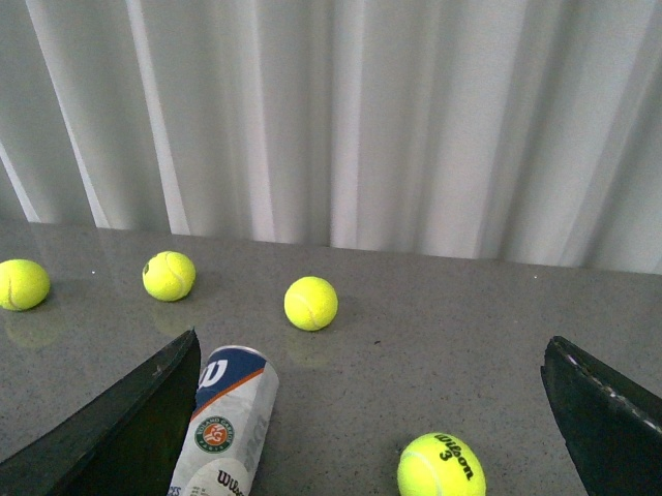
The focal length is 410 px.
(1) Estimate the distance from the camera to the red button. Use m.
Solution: not in frame
(2) Any can in view? Yes or no?
Solution: yes
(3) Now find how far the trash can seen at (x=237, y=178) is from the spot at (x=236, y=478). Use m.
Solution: not in the image
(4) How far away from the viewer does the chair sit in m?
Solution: no chair visible
